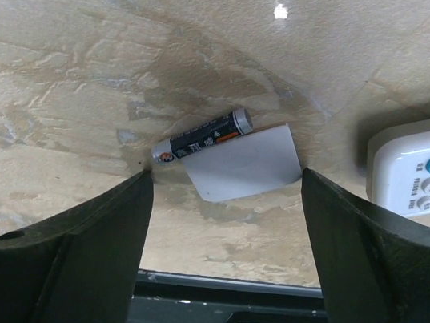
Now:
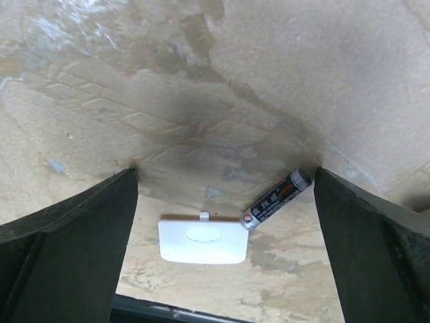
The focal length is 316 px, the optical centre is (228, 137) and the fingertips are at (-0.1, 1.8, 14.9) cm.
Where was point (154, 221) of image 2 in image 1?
[75, 179]
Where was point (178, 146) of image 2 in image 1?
[60, 81]
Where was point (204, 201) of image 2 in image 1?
[120, 149]
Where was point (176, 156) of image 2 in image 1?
[64, 95]
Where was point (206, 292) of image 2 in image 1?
[167, 252]
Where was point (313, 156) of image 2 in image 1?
[230, 74]
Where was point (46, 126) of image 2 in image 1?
out of view
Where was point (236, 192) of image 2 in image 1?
[153, 133]
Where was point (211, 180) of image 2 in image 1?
[118, 122]
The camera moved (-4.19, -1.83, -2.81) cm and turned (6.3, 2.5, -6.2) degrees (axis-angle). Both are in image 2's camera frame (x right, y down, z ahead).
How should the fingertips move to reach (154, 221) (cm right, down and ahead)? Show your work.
In image 1: (75, 179)
Lens distortion: small
With the camera's turn undone = (75, 179) rotated by (-6.3, -2.5, 6.2) degrees = (49, 198)
Shift in x = 49 − 154 = -105 px
Pixels from centre = 49 − 228 = -179 px
Depth = (focal length × move right − pixels from centre × move ahead) / shift = (316 × (-4.19) − (-179) × (-2.81)) / (-105) = (-1324.04 − 502.99) / (-105) = -1827.03 / (-105) = 17.4 cm
Right of the camera = (x − centre x) × depth / focal length = (154 − 228) × 17.4 / 316 = -4.1 cm
Down from the camera = (y − centre y) × depth / focal length = (221 − 137) × 17.4 / 316 = 4.6 cm
From the fingertips = (right, down, depth) − fingertips = (-4.1, 4.6, 17.4) − (-0.1, 1.8, 14.9) = (-4.0, 2.8, 2.5) cm
Between the fingers? no
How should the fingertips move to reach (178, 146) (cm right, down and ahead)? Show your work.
In image 1: (60, 81)
Lens distortion: small
With the camera's turn undone = (60, 81) rotated by (-6.3, -2.5, 6.2) degrees = (50, 97)
Shift in x = 50 − 178 = -128 px
Pixels from centre = 50 − 228 = -178 px
Depth = (focal length × move right − pixels from centre × move ahead) / shift = (316 × (-4.19) − (-178) × (-2.81)) / (-128) = (-1324.04 − 500.18) / (-128) = -1824.22 / (-128) = 14.3 cm
Right of the camera = (x − centre x) × depth / focal length = (178 − 228) × 14.3 / 316 = -2.3 cm
Down from the camera = (y − centre y) × depth / focal length = (146 − 137) × 14.3 / 316 = 0.4 cm
From the fingertips = (right, down, depth) − fingertips = (-2.3, 0.4, 14.3) − (-0.1, 1.8, 14.9) = (-2.2, -1.4, -0.6) cm
Between the fingers? maybe
